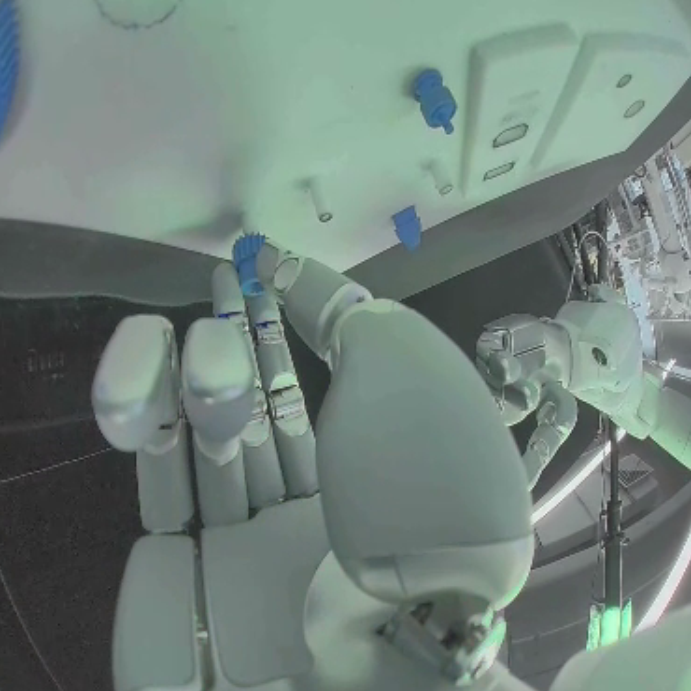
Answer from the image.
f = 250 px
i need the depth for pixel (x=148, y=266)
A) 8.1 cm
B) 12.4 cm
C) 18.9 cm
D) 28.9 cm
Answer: B
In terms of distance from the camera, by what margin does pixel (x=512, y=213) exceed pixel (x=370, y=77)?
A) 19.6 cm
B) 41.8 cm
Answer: A
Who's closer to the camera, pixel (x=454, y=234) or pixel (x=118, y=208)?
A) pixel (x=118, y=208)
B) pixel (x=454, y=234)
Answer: A
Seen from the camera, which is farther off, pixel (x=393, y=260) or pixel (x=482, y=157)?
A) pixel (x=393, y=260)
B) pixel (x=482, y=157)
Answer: A
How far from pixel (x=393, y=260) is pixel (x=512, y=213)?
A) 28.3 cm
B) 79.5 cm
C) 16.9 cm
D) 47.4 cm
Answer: C
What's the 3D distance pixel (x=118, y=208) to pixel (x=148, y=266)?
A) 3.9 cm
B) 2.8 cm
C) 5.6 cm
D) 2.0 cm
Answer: C
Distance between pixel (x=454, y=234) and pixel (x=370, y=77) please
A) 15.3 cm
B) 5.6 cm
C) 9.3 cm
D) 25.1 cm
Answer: D
